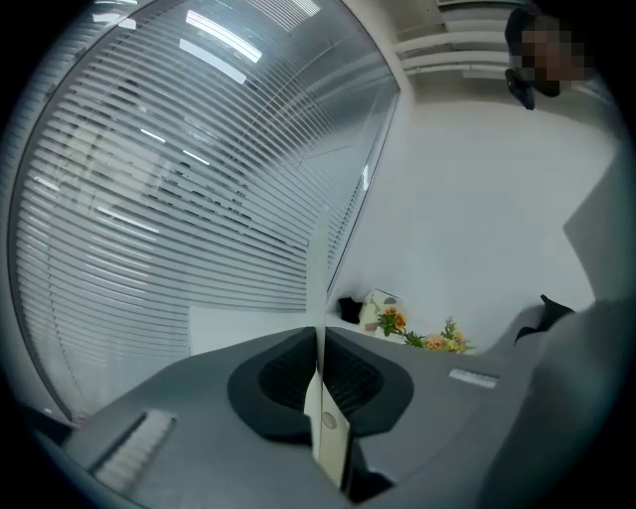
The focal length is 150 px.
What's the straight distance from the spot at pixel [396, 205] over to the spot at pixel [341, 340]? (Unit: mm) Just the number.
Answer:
936
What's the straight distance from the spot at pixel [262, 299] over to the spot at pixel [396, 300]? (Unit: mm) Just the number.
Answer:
536
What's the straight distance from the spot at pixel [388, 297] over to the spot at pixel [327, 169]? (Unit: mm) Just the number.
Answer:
578
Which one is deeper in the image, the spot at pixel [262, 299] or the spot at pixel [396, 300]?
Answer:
spot at pixel [396, 300]
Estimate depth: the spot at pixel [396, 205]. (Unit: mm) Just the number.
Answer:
824
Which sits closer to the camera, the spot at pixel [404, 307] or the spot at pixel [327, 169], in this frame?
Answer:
spot at pixel [327, 169]
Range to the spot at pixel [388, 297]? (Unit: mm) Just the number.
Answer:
598
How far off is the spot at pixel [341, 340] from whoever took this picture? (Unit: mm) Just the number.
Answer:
85
